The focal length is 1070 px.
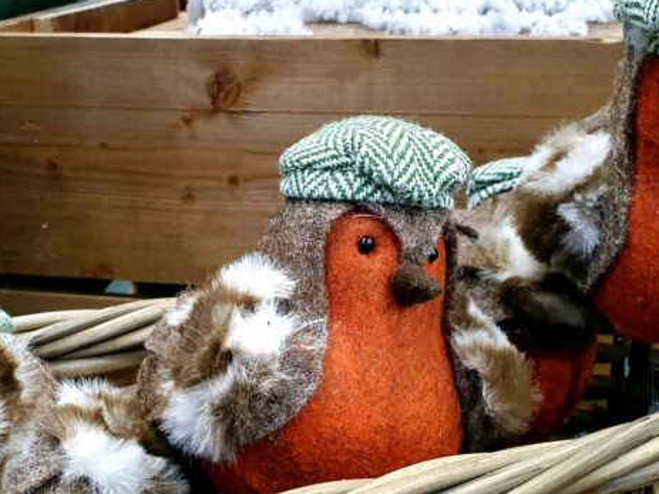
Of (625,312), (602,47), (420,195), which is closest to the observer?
(420,195)

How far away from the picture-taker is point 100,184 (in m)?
0.91

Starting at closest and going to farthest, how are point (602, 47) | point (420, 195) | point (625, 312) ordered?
point (420, 195) < point (625, 312) < point (602, 47)

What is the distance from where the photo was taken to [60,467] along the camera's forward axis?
0.48m

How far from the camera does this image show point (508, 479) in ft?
1.49

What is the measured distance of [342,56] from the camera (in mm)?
853

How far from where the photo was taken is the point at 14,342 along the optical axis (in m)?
0.53

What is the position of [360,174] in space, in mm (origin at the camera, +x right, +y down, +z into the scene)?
(14, -32, 482)

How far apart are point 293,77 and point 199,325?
1.28ft

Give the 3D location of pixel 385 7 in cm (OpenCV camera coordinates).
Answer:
(5, -21, 96)

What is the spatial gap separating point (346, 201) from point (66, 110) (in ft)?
1.54

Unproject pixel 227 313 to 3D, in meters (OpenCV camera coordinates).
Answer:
(-0.05, 0.03, 0.50)

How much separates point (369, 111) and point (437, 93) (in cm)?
5

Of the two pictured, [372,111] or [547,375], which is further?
[372,111]

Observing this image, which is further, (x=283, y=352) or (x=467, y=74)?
(x=467, y=74)

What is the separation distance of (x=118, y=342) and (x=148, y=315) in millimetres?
26

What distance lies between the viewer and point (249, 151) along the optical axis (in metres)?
0.88

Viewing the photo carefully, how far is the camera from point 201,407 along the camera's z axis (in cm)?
49

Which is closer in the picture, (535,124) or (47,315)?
(47,315)

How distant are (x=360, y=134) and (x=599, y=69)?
1.31 feet

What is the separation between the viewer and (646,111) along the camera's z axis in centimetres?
56

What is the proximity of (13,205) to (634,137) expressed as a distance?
558 millimetres

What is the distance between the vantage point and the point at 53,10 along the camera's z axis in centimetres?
105
